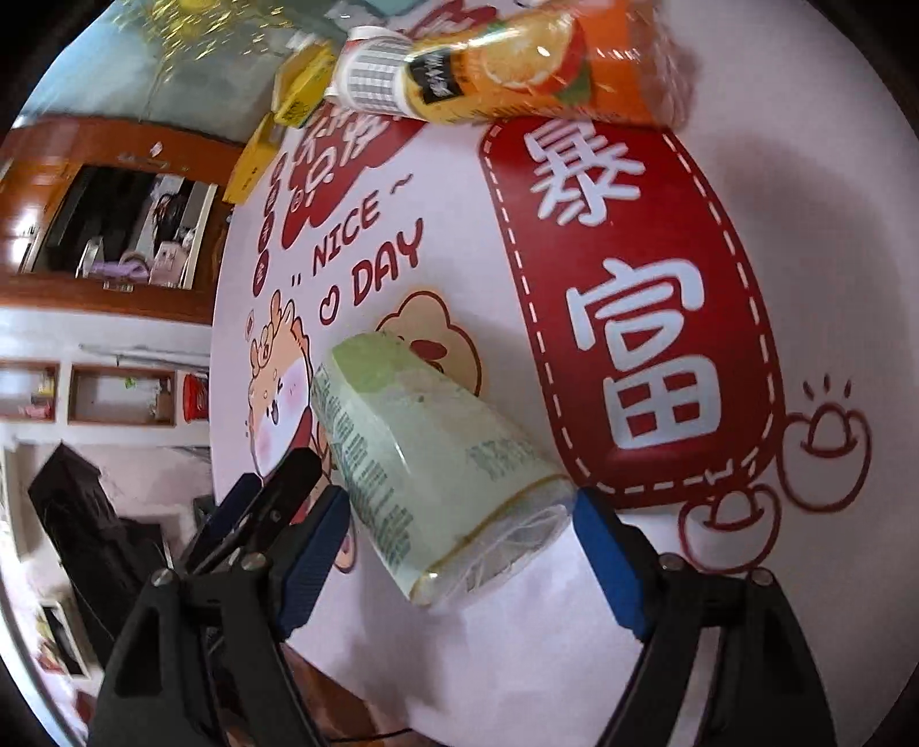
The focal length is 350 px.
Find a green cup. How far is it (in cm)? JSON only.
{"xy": [436, 472], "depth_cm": 9.9}
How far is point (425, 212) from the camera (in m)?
0.189
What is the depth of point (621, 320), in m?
0.120
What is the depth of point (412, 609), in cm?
18.3
